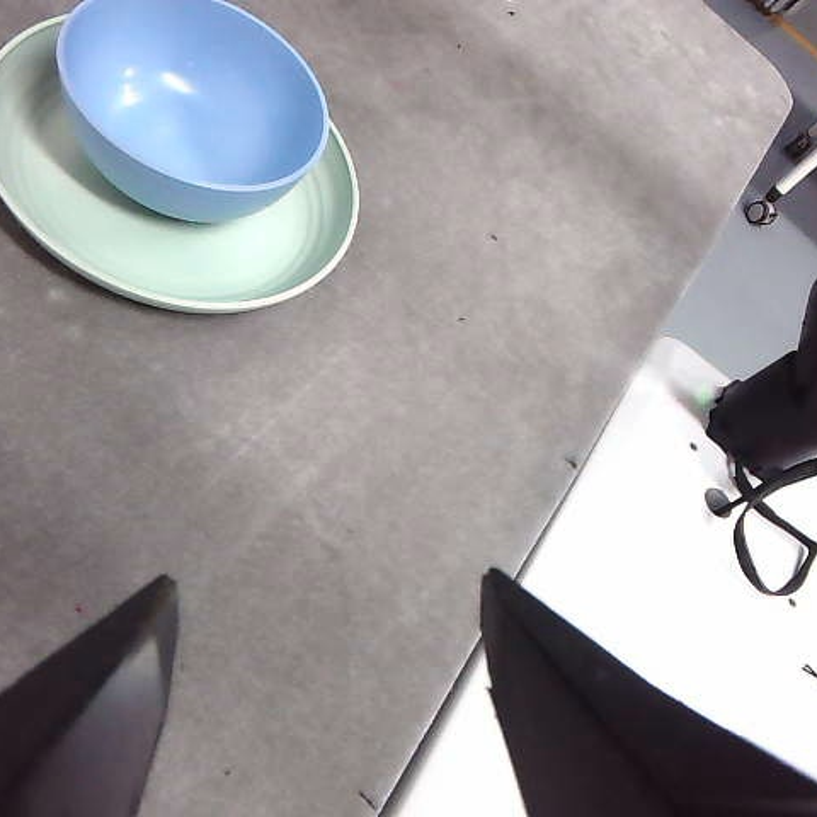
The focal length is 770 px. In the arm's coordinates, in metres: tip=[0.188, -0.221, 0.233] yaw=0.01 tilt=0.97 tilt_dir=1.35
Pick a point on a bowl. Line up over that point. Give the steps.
Bowl: pixel (193, 108)
Spot straight below the gripper: (155, 780)
Error right in the picture ≈ -0.026 m (as if seen from straight overhead; perspective puts the point's pixel right of the landing spot)
Error up in the picture ≈ 0.347 m
Picture right, in the arm's axes = (cos(yaw), sin(yaw)) = (cos(0.01), sin(0.01)) = (1.000, 0.010)
Picture up, in the arm's axes = (-sin(yaw), cos(yaw)) = (-0.010, 1.000)
Move = error right · picture right + error up · picture up = -0.026 · (1.000, 0.010) + 0.347 · (-0.010, 1.000) = (-0.029, 0.347) m
Goal = tip + move = (0.188, -0.221) + (-0.029, 0.347) = (0.159, 0.126) m
Length of the move = √((-0.029)² + 0.347²) = 0.348 m
Already lined up (within 0.02 m)? 0.348 ≥ 0.02, so no
